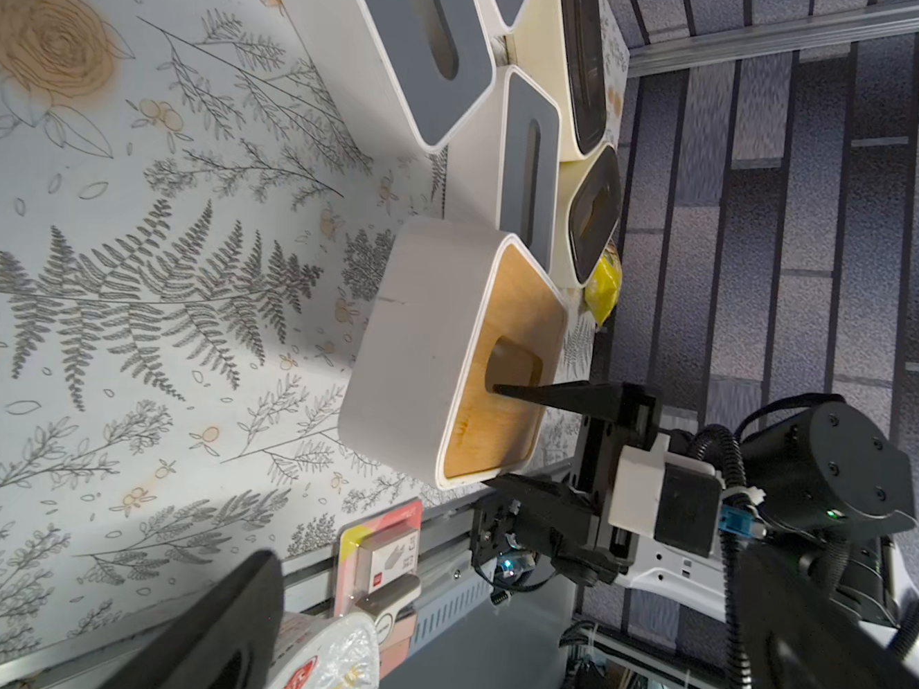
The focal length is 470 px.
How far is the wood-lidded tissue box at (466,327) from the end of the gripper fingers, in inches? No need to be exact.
5
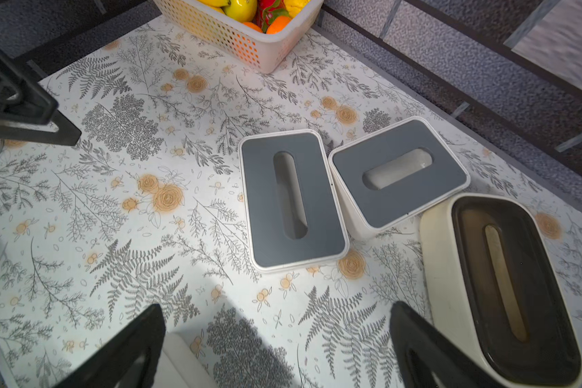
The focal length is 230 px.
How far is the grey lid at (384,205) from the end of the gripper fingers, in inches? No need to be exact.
10
